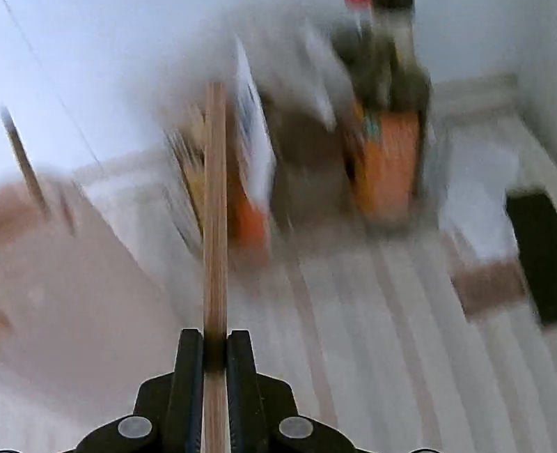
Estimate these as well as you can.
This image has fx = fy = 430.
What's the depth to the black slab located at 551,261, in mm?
around 371 millimeters

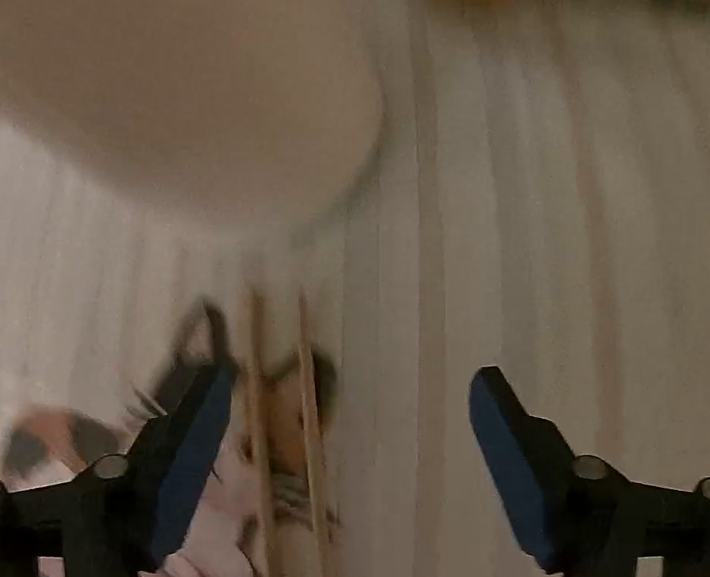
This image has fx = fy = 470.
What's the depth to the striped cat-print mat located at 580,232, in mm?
around 212 millimeters

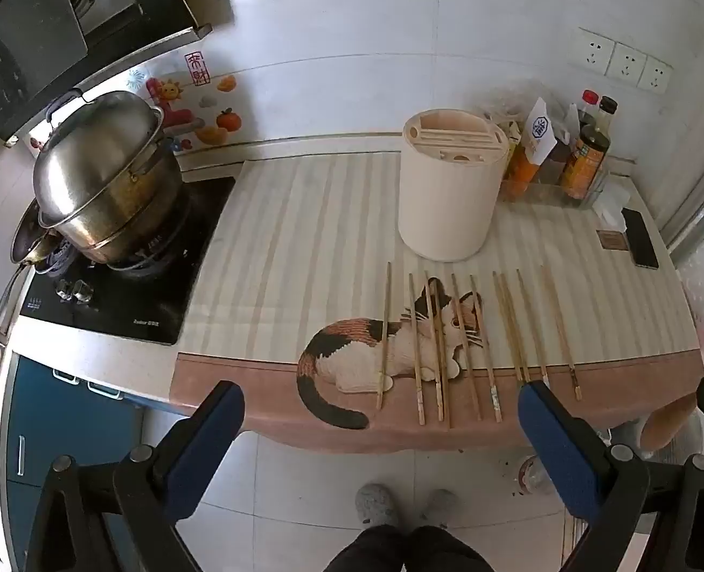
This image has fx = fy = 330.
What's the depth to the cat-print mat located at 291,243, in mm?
around 567 millimeters

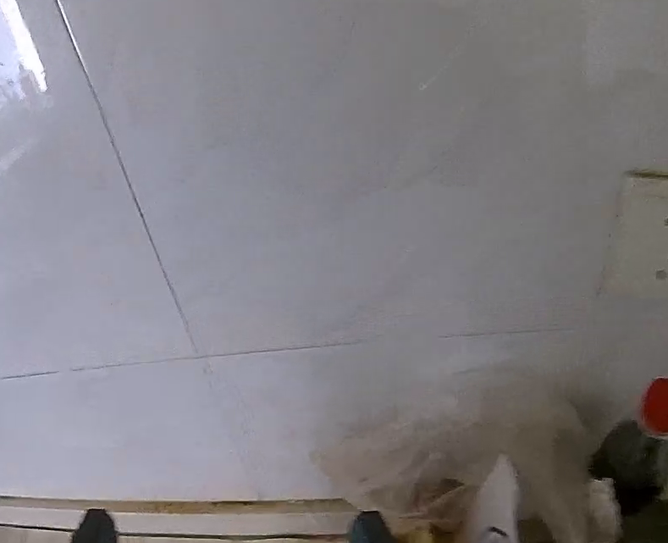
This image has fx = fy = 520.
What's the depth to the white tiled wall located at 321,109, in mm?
around 235 millimeters

